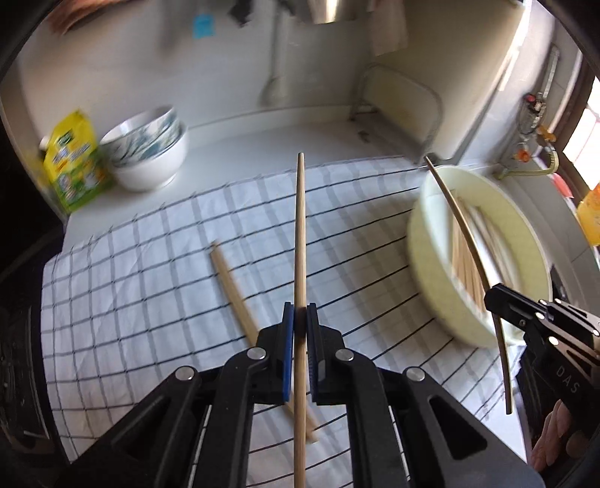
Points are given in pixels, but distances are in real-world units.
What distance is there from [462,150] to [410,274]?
299mm

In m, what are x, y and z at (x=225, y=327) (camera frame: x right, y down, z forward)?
(-0.076, 0.078, 0.220)

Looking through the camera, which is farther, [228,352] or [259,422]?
[228,352]

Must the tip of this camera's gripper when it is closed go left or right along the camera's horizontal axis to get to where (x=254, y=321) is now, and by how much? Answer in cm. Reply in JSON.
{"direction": "left", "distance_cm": 4.6}

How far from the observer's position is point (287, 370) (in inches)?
2.86

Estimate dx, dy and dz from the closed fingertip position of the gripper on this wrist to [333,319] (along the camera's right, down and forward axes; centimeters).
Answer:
(3.6, 3.8, 10.6)

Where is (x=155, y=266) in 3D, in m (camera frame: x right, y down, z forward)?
(-0.178, 0.018, 0.244)

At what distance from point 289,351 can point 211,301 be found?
0.18 meters

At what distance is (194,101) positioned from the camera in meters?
0.31

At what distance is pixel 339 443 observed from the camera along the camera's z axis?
6.51 inches

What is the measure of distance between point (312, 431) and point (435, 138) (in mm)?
449

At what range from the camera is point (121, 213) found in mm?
288

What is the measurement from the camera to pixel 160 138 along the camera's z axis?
0.778 feet

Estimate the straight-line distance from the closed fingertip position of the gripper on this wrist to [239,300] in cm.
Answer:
12.2

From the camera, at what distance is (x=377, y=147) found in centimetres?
42.3

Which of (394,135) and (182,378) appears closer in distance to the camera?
(182,378)

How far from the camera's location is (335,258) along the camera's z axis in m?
0.28

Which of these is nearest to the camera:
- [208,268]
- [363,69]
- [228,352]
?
[228,352]

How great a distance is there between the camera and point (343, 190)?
1.084 feet

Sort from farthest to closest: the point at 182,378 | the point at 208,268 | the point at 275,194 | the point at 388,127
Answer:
the point at 388,127 → the point at 275,194 → the point at 208,268 → the point at 182,378

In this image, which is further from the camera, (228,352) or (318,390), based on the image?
(228,352)

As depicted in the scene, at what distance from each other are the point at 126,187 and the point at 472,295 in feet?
1.68

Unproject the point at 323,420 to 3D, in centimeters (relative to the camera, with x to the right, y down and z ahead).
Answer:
(2.3, 16.4, 17.9)

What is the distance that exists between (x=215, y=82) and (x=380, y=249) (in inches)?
15.17

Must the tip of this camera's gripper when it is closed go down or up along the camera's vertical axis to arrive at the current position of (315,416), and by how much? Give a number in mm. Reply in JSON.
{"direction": "down", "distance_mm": 124}

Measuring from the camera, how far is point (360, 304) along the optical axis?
0.812 feet

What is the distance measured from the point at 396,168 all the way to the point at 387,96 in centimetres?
17.2
